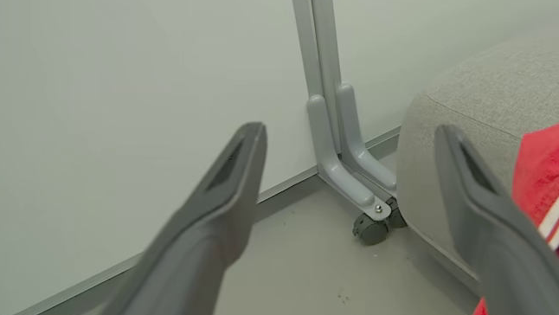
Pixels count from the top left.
Which object lies further away from the lens, the spot at (262, 16) or the spot at (558, 52)? Return JSON.
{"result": "spot at (262, 16)"}

Which object lies further away from the lens, the spot at (16, 22) or the spot at (480, 22)? Return JSON.
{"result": "spot at (480, 22)"}

Which object lies further away from the lens, the spot at (268, 49) or the spot at (497, 270)? Return JSON.
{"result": "spot at (268, 49)"}

i need the depth for the spot at (234, 222)
Answer in inches. Return JSON.
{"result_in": 3.4}

Report the point-to-point distance between the spot at (234, 222) and the spot at (558, 52). Answer in inches. Return JSON.
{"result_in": 23.8}

